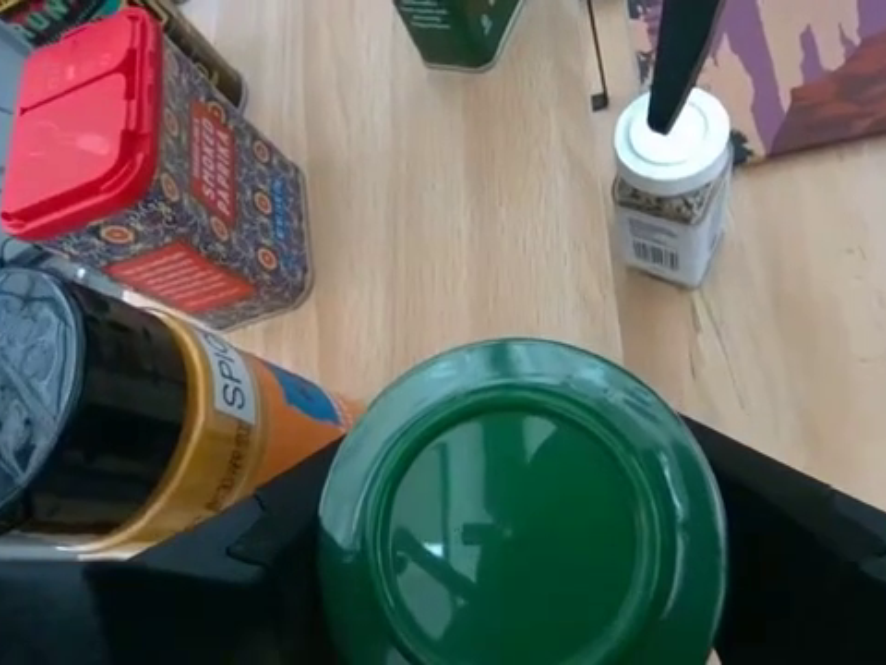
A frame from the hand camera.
Can you confirm the jaws are lined up with the dark green tin at pixel [460, 28] to within 50 mm? True or false? False.
What's the fingertip-to-target distance if the target is the green lid? It measures 42 mm.
Lateral shift needed to align the end effector with the red-lidded tin at pixel [152, 187]? My estimate is 92 mm left.
Up or down in the image to point at the red-lidded tin at pixel [152, 187]? It has to go up to point at the red-lidded tin at pixel [152, 187].
